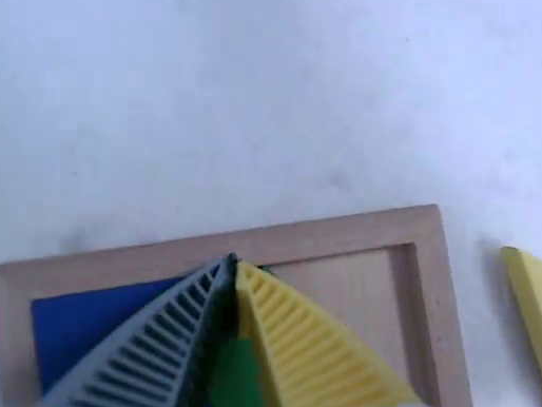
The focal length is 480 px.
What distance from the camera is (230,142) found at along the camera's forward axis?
13.7cm

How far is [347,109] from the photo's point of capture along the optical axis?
0.14 m

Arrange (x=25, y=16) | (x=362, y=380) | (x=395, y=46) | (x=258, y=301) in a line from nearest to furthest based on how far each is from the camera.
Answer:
(x=362, y=380) → (x=258, y=301) → (x=25, y=16) → (x=395, y=46)

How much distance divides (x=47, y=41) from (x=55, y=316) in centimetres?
7.3

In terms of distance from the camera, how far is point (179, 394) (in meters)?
0.08

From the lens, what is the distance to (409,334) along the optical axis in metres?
0.14

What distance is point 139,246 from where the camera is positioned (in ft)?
0.40

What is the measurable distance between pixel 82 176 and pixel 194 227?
0.03m

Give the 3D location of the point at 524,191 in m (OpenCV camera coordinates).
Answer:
(0.081, -0.004, 0.154)

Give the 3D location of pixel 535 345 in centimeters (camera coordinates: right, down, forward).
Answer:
(8.1, 4.3, 14.9)

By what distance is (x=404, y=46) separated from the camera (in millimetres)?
149

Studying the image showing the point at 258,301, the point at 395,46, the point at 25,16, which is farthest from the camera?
the point at 395,46

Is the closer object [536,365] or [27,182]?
[27,182]

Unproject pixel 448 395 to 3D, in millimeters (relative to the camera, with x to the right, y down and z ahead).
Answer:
(50, 54, 137)

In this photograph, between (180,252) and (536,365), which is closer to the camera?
(180,252)

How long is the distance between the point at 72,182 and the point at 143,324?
0.05 meters

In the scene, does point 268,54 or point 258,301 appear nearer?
point 258,301

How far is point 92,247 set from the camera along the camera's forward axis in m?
0.13

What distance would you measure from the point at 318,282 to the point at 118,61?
84 millimetres

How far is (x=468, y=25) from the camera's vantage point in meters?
0.15

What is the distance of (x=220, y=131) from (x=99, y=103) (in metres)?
0.03

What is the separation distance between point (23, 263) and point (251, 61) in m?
0.08

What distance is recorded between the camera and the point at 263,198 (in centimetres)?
13.8
